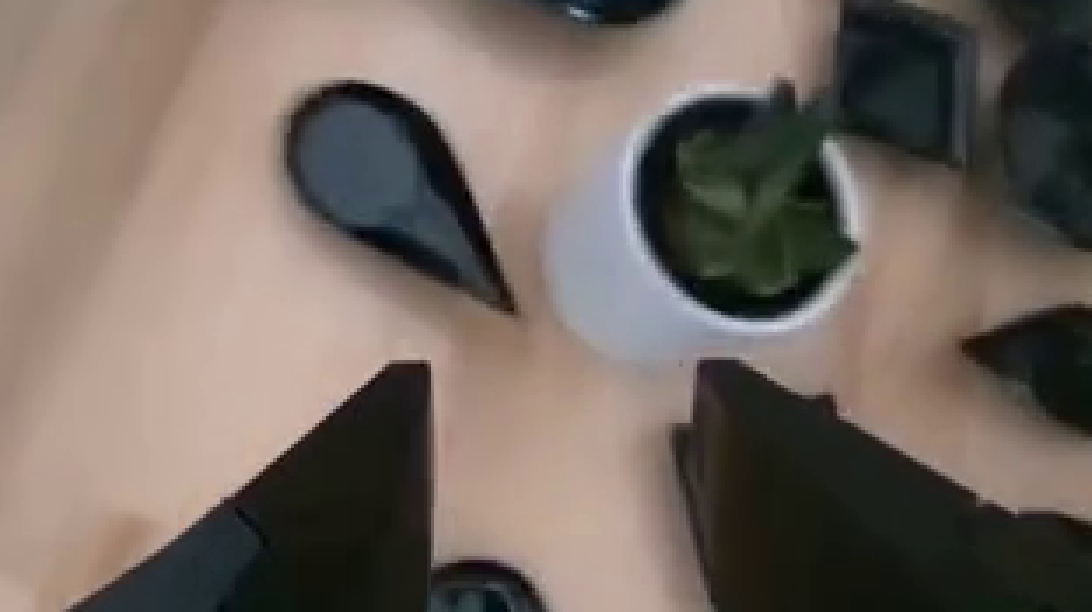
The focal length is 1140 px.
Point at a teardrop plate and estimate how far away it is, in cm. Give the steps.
Location: (397, 187)
Edges: (381, 254), (441, 135)
Apparent size = √((441 - 381)² + (254 - 135)²) = 133 px
Physical size ≈ 4.3 cm
Depth = focal length · physical size / apparent size = 1140 · 4.3 / 133 = 36.9 cm
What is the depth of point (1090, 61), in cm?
43.4
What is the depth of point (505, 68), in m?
0.395
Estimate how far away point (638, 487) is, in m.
0.367
